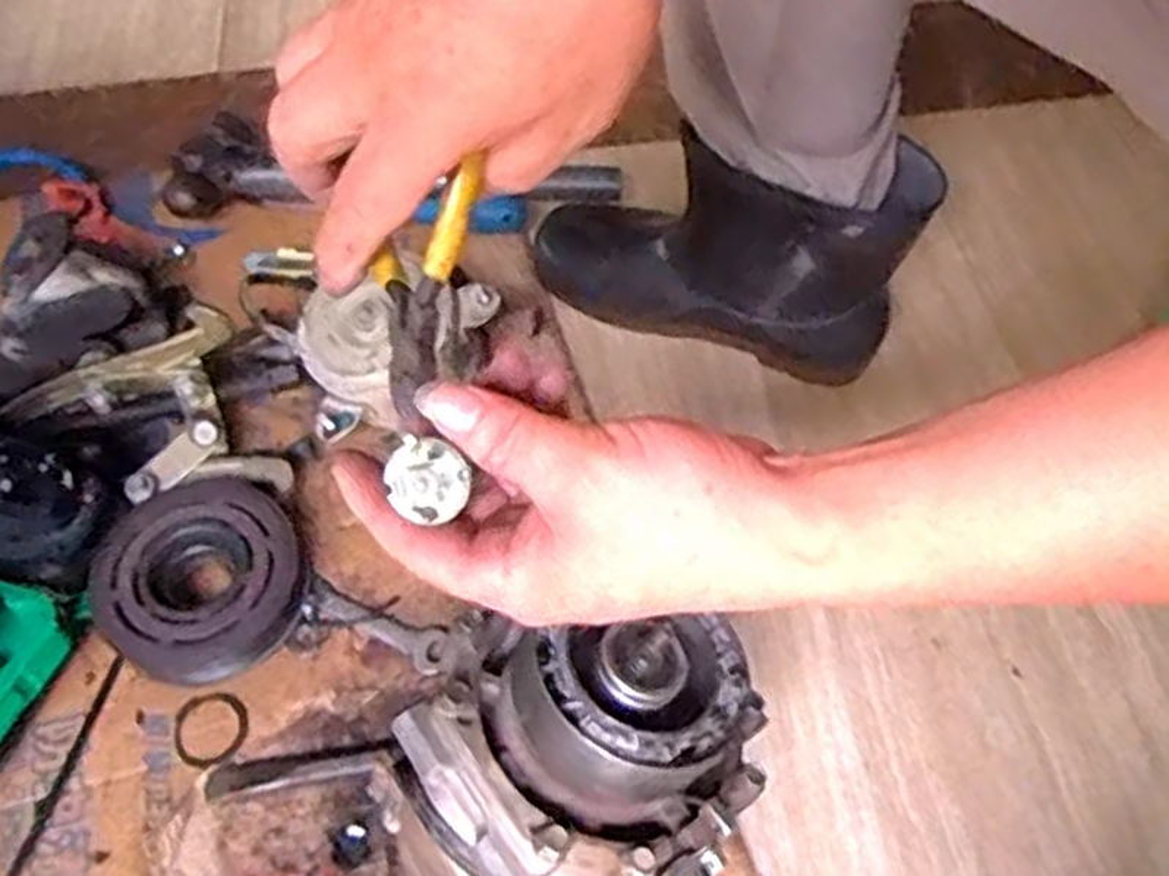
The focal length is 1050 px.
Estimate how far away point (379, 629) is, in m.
0.59
